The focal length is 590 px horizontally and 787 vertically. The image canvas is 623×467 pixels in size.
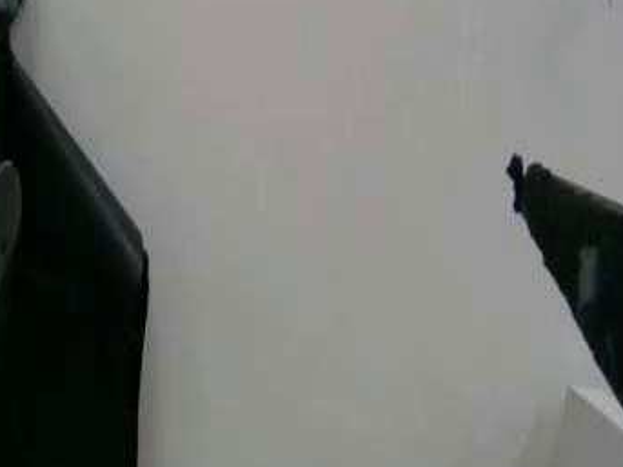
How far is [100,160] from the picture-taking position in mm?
431

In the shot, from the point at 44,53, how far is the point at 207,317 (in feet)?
0.646

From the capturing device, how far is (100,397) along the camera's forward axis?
1.367ft

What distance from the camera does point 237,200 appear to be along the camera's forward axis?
17.93 inches

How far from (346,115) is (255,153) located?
7.3cm

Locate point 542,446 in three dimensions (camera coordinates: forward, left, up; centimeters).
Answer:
(53.2, -18.3, -12.8)

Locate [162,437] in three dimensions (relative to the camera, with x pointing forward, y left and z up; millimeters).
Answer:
(472, 120, -123)

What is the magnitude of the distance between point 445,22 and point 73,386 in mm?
345

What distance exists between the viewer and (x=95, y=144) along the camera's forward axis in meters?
0.428

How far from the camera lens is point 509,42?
47.9 cm

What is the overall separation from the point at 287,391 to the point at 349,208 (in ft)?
0.394

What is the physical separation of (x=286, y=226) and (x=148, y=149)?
0.116 metres

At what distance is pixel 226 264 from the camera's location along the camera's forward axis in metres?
0.461

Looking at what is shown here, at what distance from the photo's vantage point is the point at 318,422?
1.619 ft

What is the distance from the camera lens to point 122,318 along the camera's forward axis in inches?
16.10

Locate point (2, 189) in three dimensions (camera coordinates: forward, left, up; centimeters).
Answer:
(10.1, 5.7, 0.6)

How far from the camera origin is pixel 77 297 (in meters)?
0.403

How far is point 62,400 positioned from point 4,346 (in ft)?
0.169
